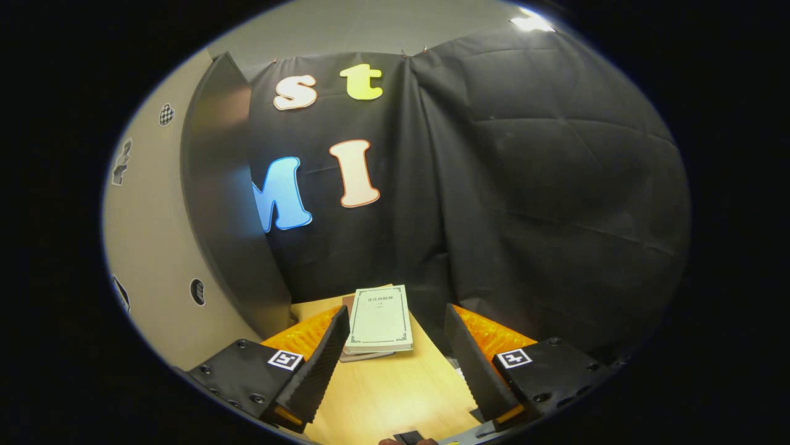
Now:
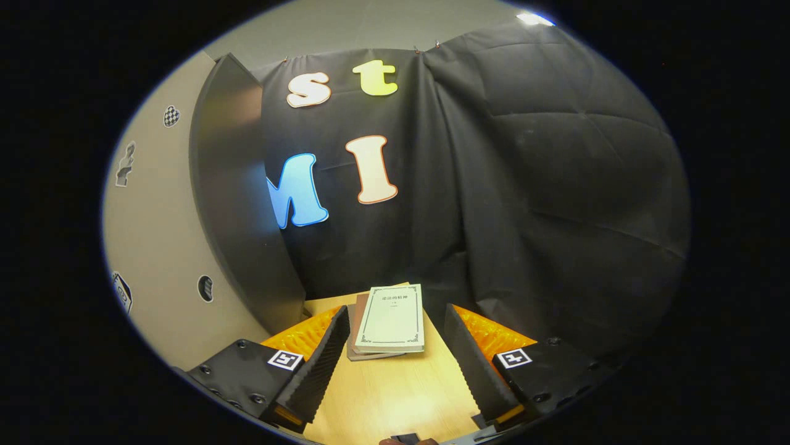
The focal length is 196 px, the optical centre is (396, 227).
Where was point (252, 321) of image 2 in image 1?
[243, 325]
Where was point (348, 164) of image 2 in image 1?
[331, 167]
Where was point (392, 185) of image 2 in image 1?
[374, 188]
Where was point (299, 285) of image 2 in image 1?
[284, 289]
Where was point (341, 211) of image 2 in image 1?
[324, 214]
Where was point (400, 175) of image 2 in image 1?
[383, 179]
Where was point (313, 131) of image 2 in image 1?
[298, 134]
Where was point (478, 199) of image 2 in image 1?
[458, 202]
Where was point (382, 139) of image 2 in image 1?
[366, 144]
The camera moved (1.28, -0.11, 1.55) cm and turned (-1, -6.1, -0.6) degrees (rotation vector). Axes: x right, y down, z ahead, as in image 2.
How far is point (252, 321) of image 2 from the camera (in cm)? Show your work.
Same point in image 1: (243, 325)
Lens distortion: too large to triangulate
Depth by eye ≈ 25.5 cm
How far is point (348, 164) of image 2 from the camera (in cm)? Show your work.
Same point in image 1: (331, 167)
Lens distortion: too large to triangulate
Depth by eye ≈ 71.4 cm
